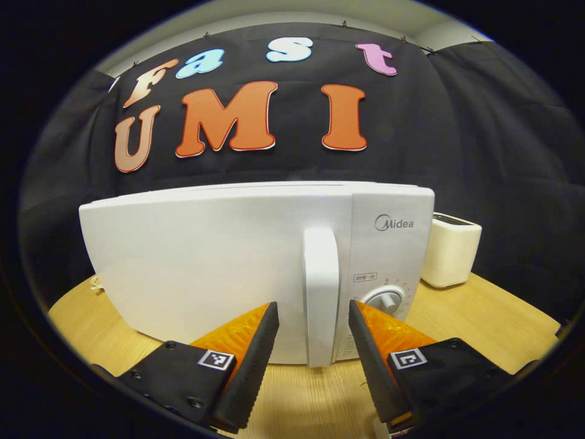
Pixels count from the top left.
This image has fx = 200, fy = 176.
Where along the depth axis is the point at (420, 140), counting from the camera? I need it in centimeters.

57.4

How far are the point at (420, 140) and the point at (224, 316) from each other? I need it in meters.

0.828

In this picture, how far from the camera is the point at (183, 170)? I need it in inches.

22.7

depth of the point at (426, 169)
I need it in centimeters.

59.3

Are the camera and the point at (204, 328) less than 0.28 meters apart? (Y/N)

Y

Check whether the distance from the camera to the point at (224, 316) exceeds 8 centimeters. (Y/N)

Y

